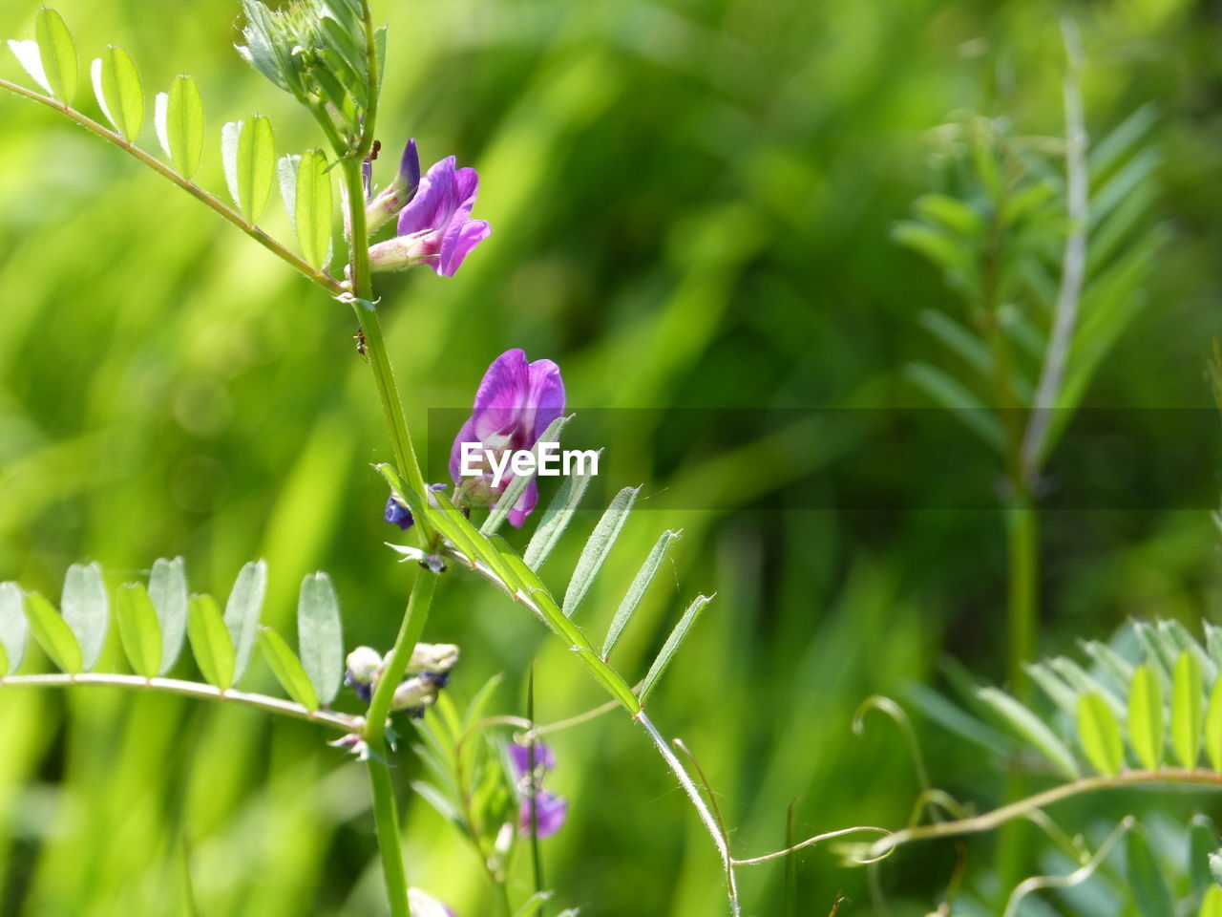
Width of the green leaflet seen at (x=321, y=636) please.

0.6 centimetres

How long does the flower bud seen at (x=396, y=190) measure from end to end?

1.2 centimetres

Give me a length estimate for the green leaflet seen at (x=321, y=636).

1.7 centimetres

Estimate how far the flower bud seen at (x=396, y=190) lies from the green stem seen at (x=380, y=343) in the physical scene.
a) 1.9 centimetres
b) 1.2 centimetres
c) 3.0 centimetres

c

